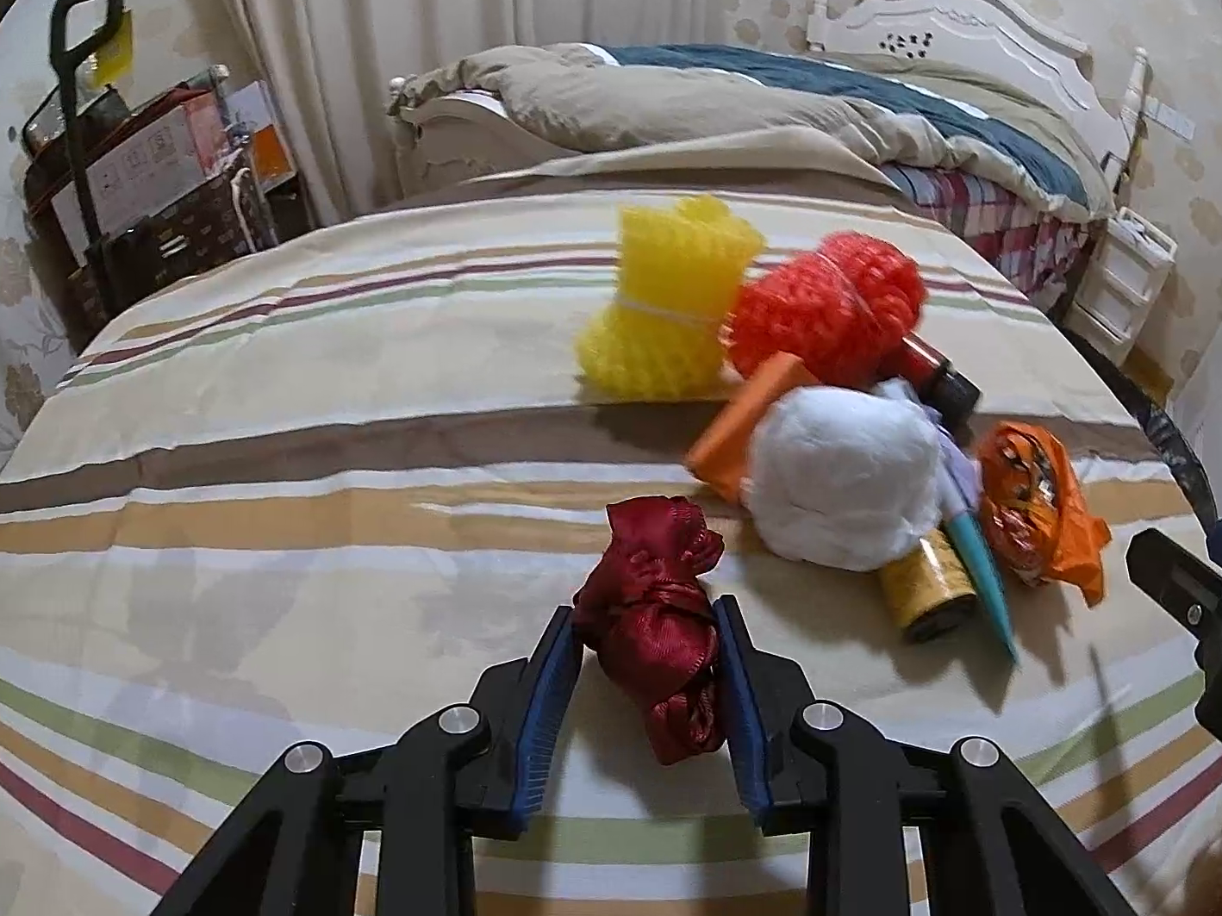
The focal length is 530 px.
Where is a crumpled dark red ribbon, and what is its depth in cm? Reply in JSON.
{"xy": [657, 644], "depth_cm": 9.8}
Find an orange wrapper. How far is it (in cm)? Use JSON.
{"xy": [1038, 504], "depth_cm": 12.3}
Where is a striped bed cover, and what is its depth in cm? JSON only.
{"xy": [290, 392], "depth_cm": 20.1}
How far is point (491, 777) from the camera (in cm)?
6.5
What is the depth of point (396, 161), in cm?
141.6
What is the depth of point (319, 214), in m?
1.372
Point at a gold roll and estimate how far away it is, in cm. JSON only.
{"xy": [930, 591], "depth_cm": 12.0}
